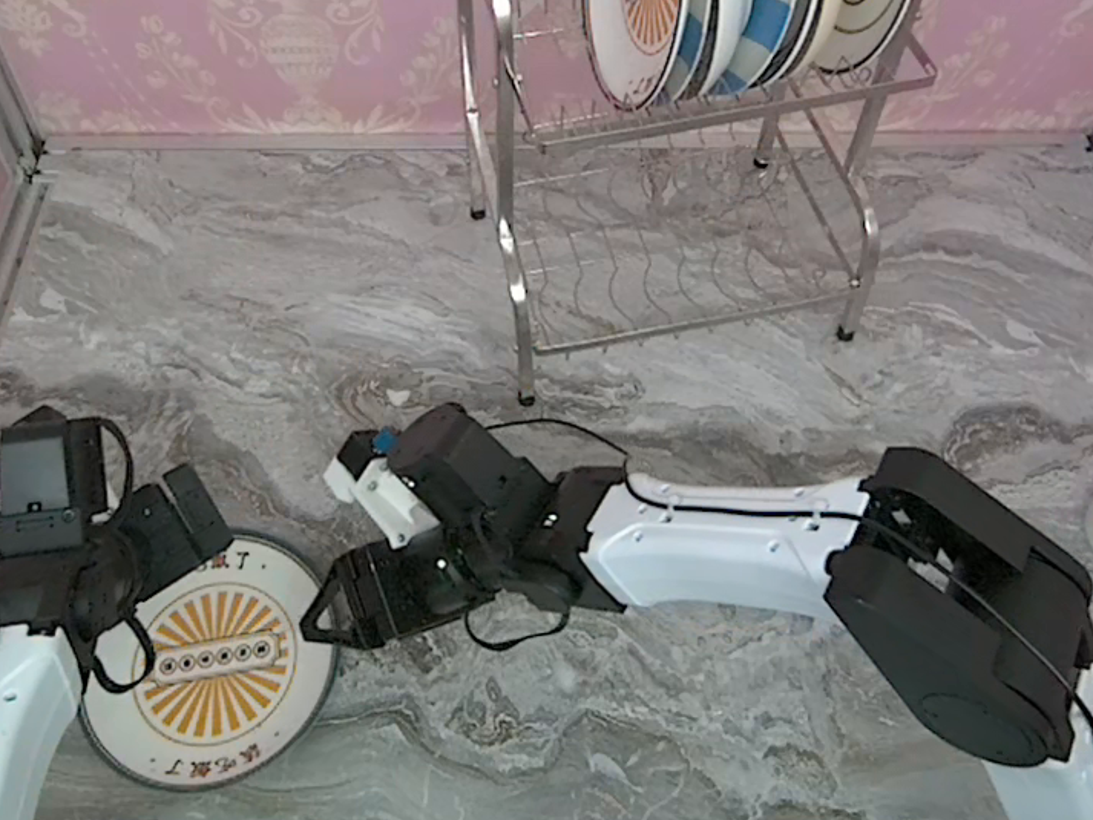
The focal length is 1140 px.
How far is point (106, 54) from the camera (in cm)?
119.2
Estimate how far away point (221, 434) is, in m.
1.014
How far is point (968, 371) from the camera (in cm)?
105.4
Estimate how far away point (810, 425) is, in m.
1.019
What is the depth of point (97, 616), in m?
0.610
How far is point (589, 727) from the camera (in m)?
0.854
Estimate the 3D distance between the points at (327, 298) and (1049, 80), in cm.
79.0
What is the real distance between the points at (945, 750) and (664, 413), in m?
0.341
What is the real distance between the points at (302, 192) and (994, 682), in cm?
86.0
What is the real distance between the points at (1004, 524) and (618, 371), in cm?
52.4
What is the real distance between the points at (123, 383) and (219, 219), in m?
0.206
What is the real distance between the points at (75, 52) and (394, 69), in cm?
33.3
